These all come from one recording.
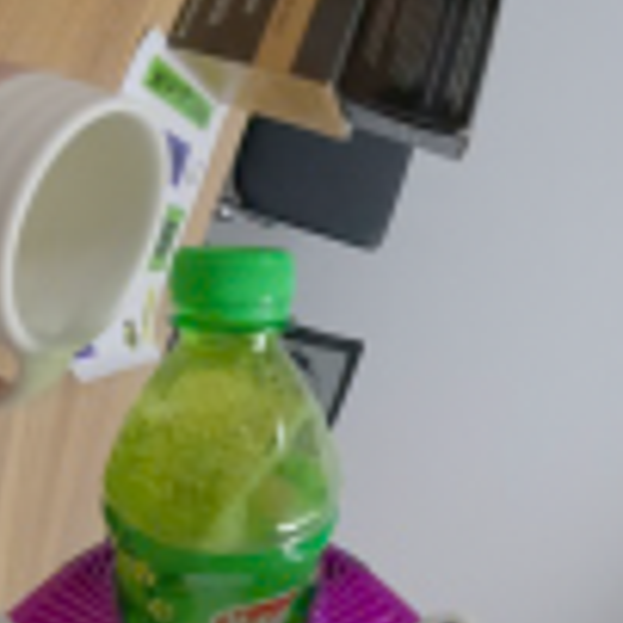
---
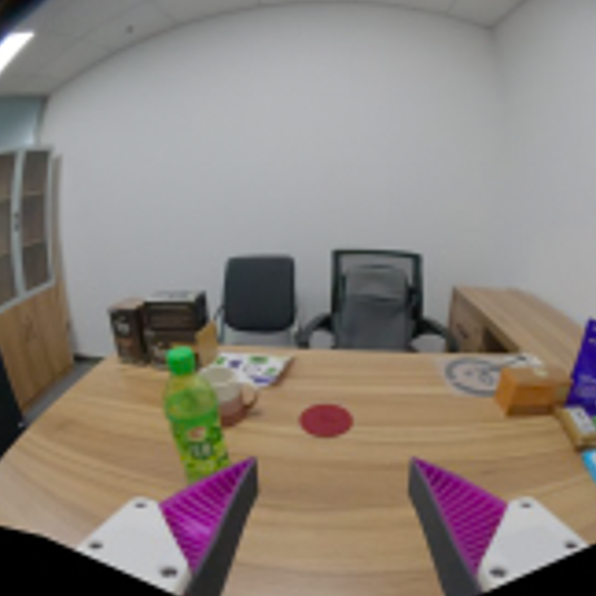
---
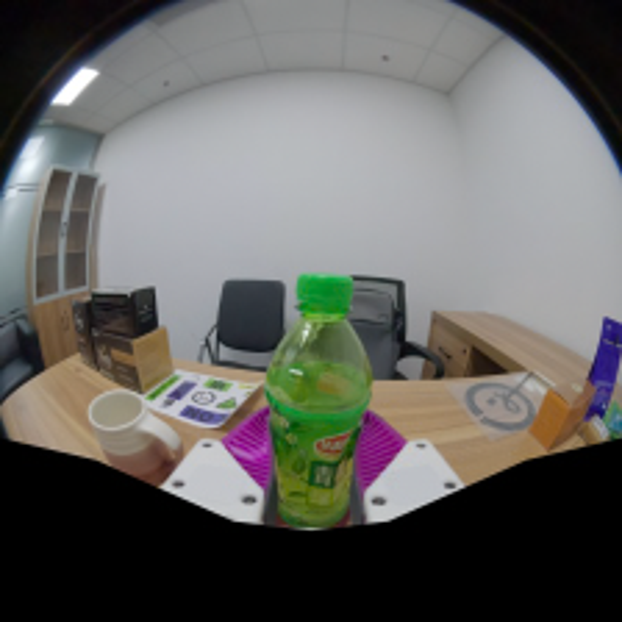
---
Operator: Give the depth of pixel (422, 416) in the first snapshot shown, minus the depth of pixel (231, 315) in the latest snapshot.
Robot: 28 cm
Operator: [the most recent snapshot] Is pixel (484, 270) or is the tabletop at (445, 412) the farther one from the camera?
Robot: pixel (484, 270)
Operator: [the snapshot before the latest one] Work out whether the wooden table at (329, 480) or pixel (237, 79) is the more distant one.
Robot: pixel (237, 79)
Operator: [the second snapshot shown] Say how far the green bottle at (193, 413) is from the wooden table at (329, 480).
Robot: about 21 cm
